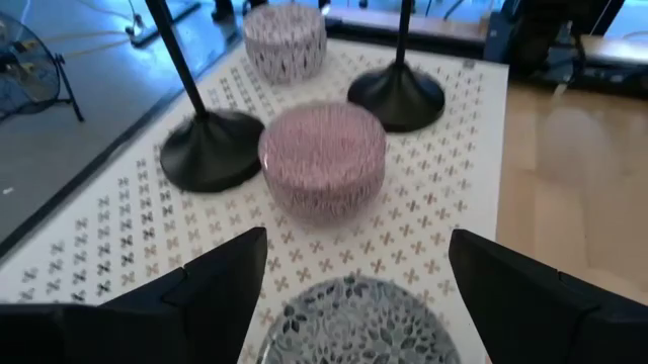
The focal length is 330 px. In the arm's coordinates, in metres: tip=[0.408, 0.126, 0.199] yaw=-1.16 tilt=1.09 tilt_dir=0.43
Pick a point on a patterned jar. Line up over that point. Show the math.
Patterned jar: at (353, 324)
Going straight down, the gripper lands at: (353, 305)
Gap right in the image ~ -0.002 m
Gap up in the image ~ -0.021 m
Image right, in the arm's axes = (cos(yaw), sin(yaw)) = (cos(-1.16), sin(-1.16)) = (0.399, -0.917)
Image up, in the arm's axes = (-sin(yaw), cos(yaw)) = (0.917, 0.399)
Move = gap right * image right + gap up * image up = -0.002 * (0.399, -0.917) + (-0.021) * (0.917, 0.399) = (-0.020, -0.007) m
New position = tip + move = (0.408, 0.126) + (-0.020, -0.007) = (0.388, 0.119) m
Distance to move = sqrt((-0.020)**2 + (-0.007)**2) = 0.021 m
Lined up already (within 0.02 m)? 0.021 >= 0.02, so no
